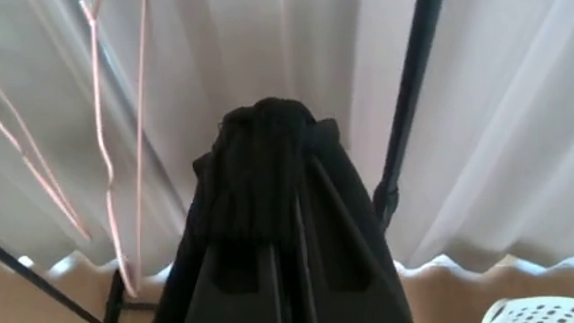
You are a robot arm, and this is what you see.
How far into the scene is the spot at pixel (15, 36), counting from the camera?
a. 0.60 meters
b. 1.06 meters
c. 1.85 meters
a
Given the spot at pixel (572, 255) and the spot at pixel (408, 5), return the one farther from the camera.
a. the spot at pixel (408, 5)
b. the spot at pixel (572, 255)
b
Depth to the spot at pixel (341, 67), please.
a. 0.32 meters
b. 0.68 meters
b
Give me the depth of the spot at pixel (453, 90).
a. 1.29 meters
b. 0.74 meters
b
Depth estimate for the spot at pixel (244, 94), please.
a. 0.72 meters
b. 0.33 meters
a
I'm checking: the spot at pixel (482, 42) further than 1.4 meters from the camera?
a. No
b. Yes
a
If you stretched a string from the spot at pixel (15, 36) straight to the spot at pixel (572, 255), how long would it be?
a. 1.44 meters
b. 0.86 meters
a
